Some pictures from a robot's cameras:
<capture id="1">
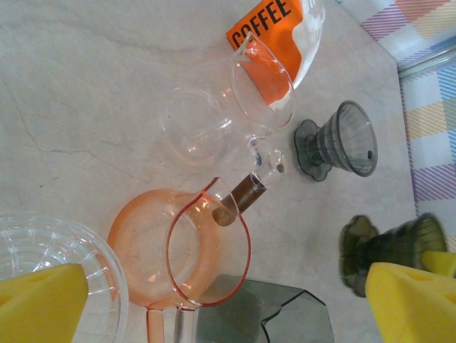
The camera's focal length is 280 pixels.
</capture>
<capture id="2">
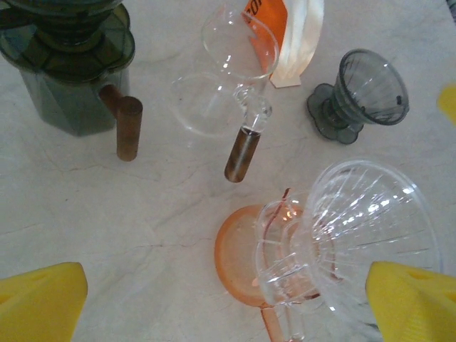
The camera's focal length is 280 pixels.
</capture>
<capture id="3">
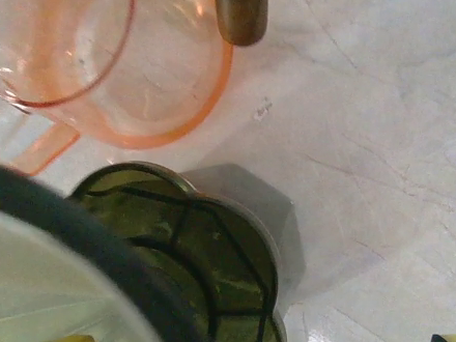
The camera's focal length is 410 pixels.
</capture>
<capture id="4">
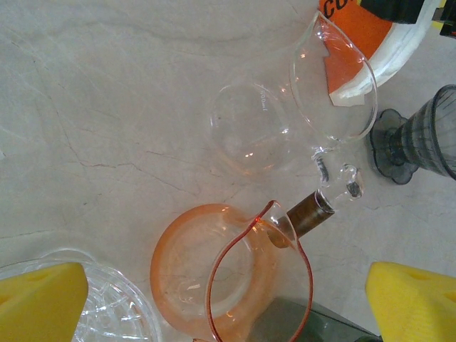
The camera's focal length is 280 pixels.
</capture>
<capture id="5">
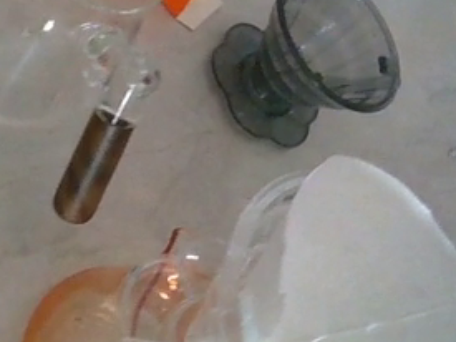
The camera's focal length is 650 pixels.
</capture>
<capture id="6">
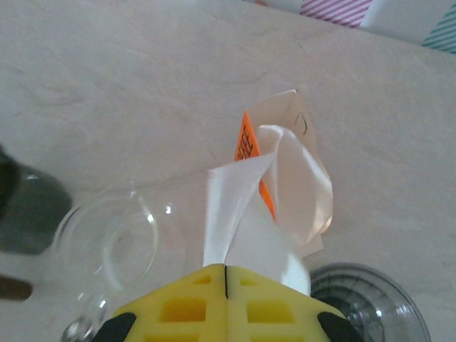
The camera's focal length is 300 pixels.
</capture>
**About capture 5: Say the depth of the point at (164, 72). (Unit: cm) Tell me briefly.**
43.4cm from the camera.

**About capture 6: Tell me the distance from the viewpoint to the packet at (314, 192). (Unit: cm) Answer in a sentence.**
I'd say 19.0cm.

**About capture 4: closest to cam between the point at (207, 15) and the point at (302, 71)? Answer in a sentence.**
The point at (207, 15) is closer.

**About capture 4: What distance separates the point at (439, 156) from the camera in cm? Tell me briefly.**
27.1cm from the camera.

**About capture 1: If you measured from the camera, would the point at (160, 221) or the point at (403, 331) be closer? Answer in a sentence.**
It looks like the point at (403, 331) is nearer.

